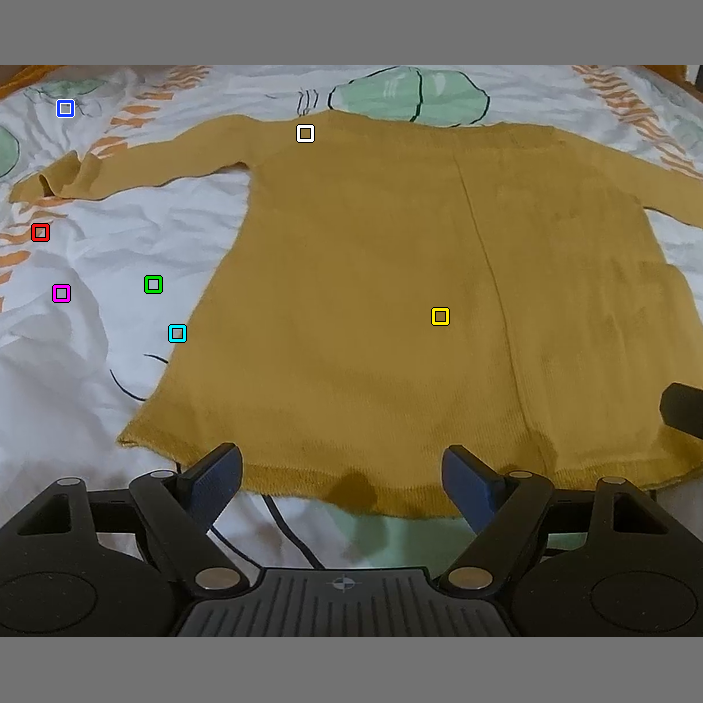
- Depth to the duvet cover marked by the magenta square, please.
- 10.5 inches
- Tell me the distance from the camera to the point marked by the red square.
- 13.5 inches
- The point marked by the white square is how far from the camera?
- 17.8 inches
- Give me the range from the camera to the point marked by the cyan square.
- 10.6 inches
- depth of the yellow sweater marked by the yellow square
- 10.8 inches
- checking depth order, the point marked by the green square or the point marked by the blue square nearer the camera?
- The point marked by the green square
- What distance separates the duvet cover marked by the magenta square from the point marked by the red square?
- 5.8 inches
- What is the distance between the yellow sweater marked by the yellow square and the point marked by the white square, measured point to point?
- 12.3 inches
